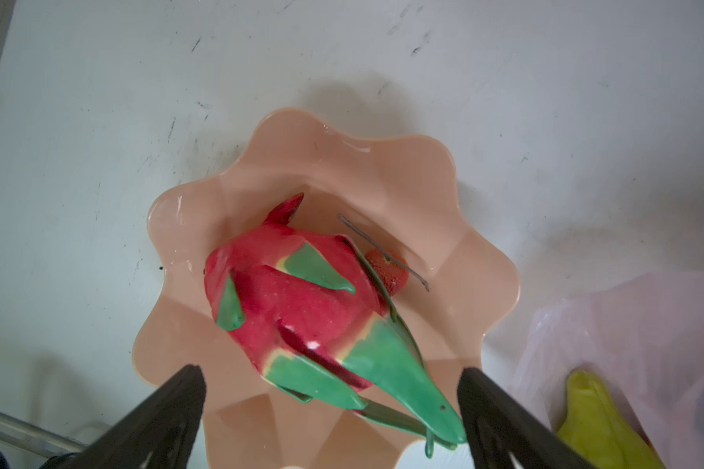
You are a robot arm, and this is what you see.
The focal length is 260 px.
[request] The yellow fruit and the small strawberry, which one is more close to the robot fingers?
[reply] the small strawberry
